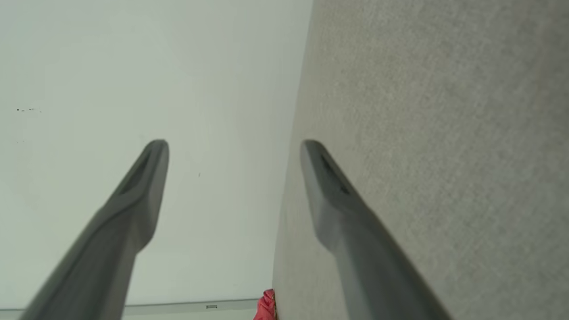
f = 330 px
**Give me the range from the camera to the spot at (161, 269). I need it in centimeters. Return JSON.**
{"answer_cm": 103.1}

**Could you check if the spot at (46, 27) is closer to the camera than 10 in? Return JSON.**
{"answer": false}

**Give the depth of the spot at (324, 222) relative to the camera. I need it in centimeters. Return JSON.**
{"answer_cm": 8.8}

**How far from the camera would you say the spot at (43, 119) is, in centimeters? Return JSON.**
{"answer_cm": 61.3}

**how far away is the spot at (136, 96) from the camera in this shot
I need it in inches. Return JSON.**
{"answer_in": 24.5}

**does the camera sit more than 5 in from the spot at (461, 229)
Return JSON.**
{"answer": true}

